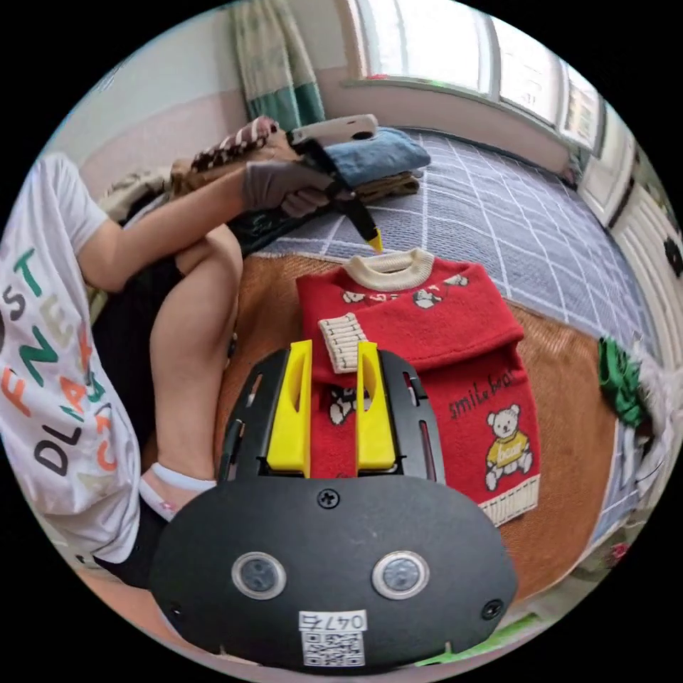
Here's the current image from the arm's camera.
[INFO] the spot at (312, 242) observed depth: 42.7cm
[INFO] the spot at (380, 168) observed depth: 39.2cm
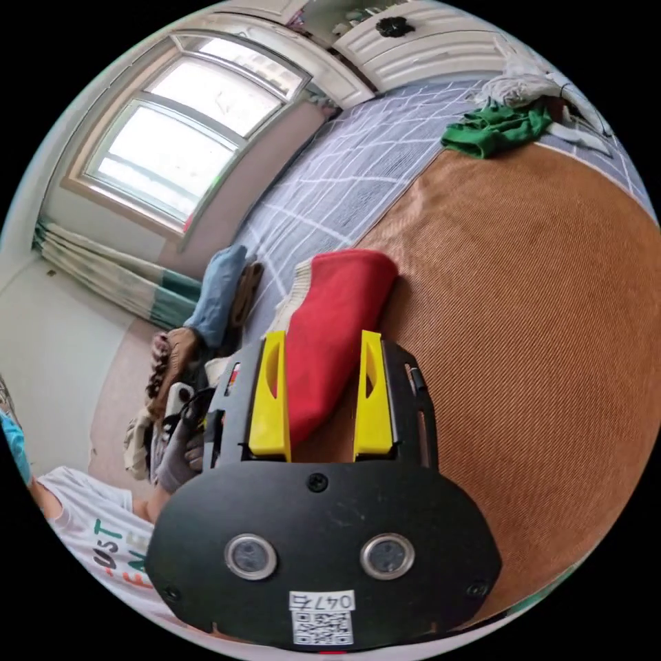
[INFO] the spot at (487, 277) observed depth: 20.6cm
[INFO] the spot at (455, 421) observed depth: 18.3cm
